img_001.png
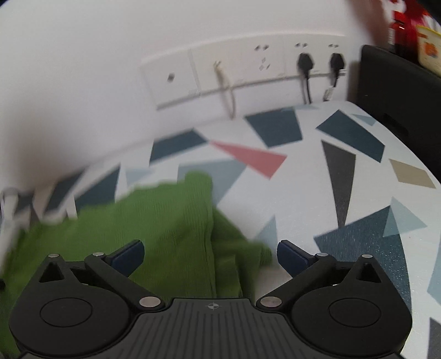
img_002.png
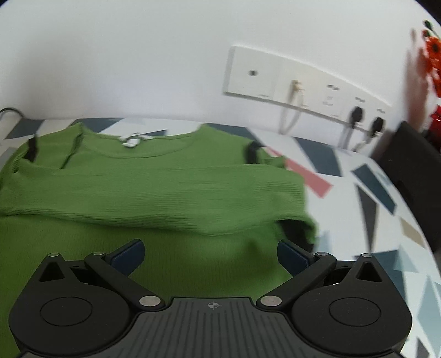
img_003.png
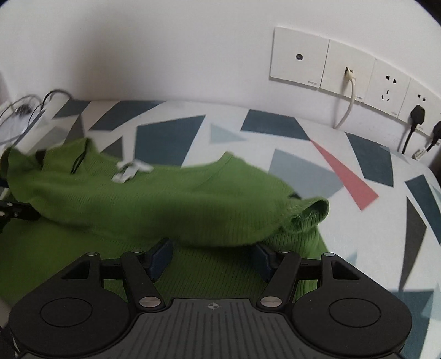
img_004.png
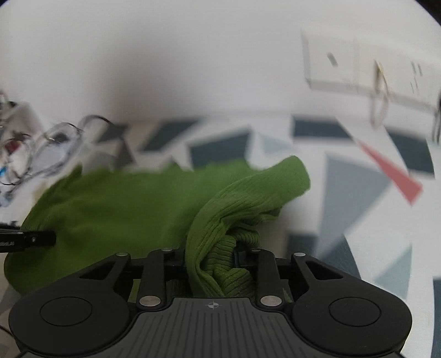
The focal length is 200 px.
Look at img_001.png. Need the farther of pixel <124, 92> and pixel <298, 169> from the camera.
The more distant is pixel <124, 92>.

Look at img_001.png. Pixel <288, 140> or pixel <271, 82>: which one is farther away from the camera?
The farther one is pixel <271, 82>.

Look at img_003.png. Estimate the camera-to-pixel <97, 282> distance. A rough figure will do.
Pixel <97, 282> sits about 7 centimetres away.

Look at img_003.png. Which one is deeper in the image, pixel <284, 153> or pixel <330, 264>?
Pixel <284, 153> is the more distant one.

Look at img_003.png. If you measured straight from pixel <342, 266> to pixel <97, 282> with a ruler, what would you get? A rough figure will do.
Looks like 10 centimetres.

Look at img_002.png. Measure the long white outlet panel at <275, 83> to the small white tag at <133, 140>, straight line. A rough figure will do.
About 28 centimetres apart.

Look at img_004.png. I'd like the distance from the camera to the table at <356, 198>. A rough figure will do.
It's roughly 21 centimetres from the lens.

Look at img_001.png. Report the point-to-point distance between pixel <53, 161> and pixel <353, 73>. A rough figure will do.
75 centimetres

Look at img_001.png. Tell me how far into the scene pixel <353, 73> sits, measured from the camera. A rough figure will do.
Approximately 35 centimetres.

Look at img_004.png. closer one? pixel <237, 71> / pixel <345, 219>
Should be pixel <345, 219>.

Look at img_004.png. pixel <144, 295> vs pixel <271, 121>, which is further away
Looks like pixel <271, 121>.

